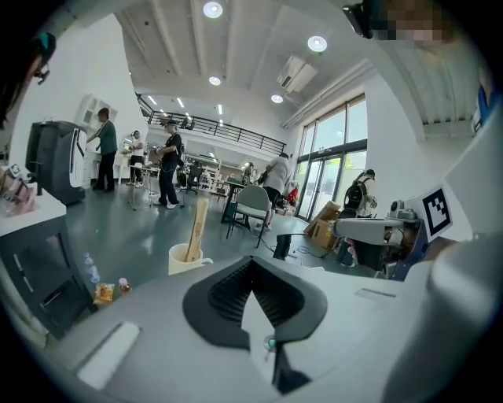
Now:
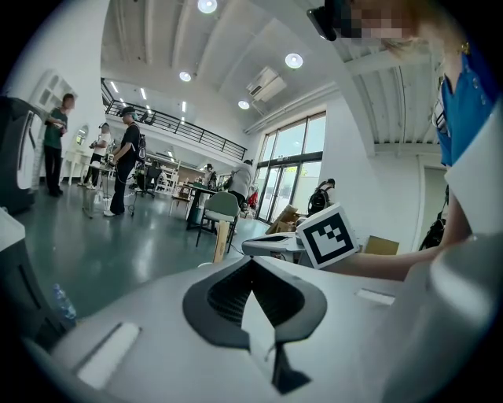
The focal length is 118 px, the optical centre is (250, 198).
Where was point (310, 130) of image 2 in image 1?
[351, 116]
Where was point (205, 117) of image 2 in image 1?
[242, 117]
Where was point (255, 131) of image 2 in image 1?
[292, 125]
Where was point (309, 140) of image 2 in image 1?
[351, 128]
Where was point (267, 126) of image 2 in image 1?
[305, 117]
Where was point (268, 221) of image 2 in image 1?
[308, 219]
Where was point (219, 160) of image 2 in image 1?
[258, 157]
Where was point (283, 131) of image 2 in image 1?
[322, 121]
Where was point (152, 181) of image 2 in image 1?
[195, 179]
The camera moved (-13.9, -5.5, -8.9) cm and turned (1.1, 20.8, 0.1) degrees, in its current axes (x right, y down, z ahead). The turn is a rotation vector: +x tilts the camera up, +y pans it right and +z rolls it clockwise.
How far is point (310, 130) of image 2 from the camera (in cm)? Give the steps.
In image 1: (351, 116)
Lens distortion: too large to triangulate
Estimated depth ≈ 370.2 cm
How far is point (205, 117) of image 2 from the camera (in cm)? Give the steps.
In image 1: (242, 117)
Lens distortion: too large to triangulate
Estimated depth ≈ 532.0 cm
